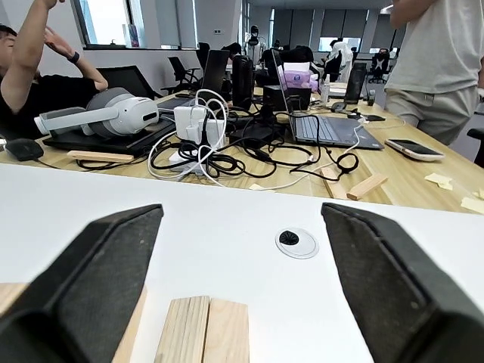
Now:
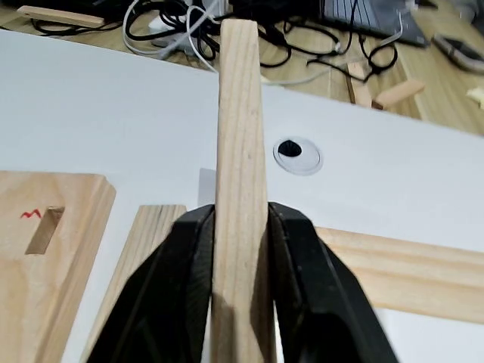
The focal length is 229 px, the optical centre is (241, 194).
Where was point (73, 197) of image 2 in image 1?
hidden
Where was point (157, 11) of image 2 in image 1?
[175, 149]
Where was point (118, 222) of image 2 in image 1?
[149, 318]
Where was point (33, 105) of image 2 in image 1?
[78, 225]
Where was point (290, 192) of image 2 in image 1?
[295, 276]
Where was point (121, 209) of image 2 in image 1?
[151, 306]
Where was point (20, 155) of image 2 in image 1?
hidden
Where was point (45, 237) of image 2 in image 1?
hidden
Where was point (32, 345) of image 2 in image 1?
out of view
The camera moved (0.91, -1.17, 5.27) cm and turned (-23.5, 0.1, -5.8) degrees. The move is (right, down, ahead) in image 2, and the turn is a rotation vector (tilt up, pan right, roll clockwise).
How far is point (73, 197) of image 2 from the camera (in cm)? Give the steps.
In image 1: hidden, so can't triangulate
Depth by eye ≈ 17.4 cm
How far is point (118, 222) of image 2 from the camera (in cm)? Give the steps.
In image 1: (149, 318)
Lens distortion: small
Corrected for the turn = (149, 318) rotated by (23.5, -0.1, 5.8) degrees = (152, 205)
Parallax in x = 152 - 118 = 34 px
Pixels from centre = 152 - 241 = -89 px
Depth = (focal length · move right - pixels from centre · move ahead) / parallax = (229 · 0.91 - (-89) · 5.27) / 34 = (208.39 - (-469.03)) / 34 = 677.42 / 34 = 19.9 cm
